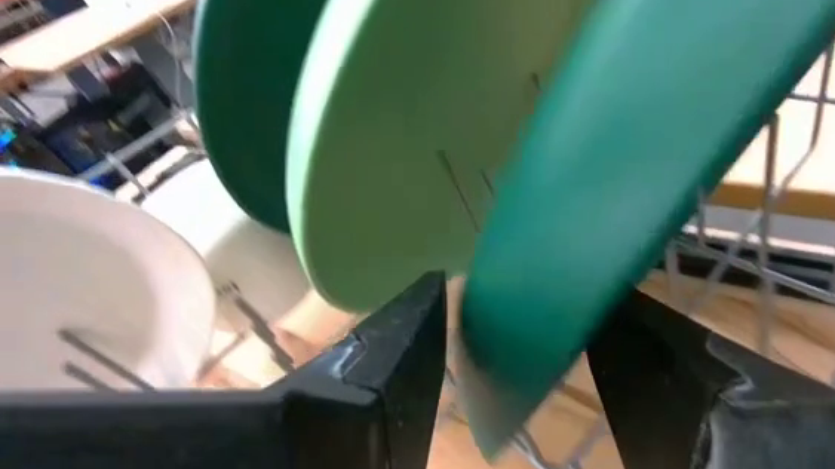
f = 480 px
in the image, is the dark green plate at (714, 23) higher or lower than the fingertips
The dark green plate at (714, 23) is higher in the image.
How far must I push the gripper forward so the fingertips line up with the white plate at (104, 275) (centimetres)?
11.9 cm from the fingertips.
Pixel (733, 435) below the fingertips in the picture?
Yes.
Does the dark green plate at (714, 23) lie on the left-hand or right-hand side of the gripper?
Right, as far as I can tell.
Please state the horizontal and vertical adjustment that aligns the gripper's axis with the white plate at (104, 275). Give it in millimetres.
It's 197 mm to the left and 59 mm down.
